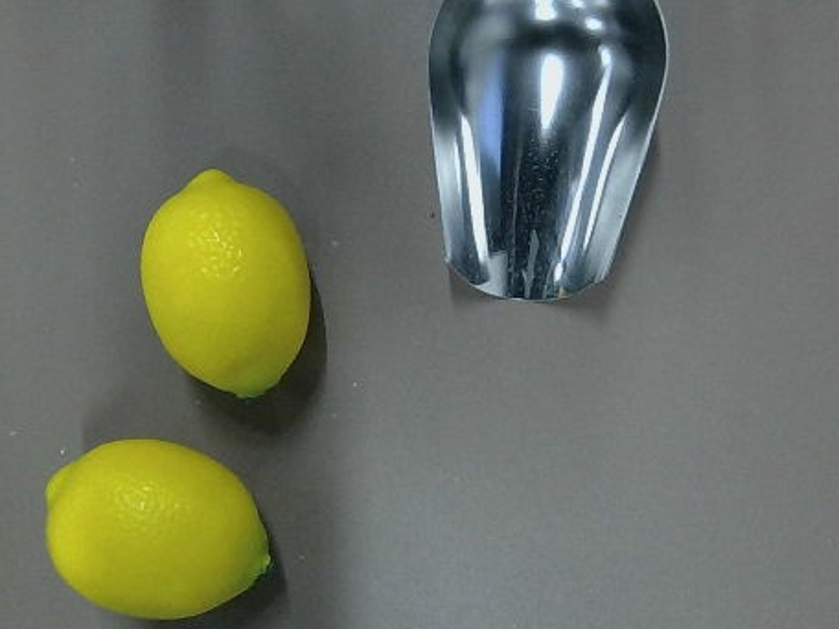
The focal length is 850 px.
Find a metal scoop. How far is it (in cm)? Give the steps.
Pixel: (547, 124)
Edge pixels: (429, 74), (665, 74)
Apparent size = 665 - 429 = 236 px
Physical size ≈ 9.8 cm
Distance = focal length · physical size / apparent size = 850 · 9.8 / 236 = 35.3 cm
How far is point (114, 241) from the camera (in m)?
0.39
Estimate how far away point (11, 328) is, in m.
0.39
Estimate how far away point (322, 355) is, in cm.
38.7
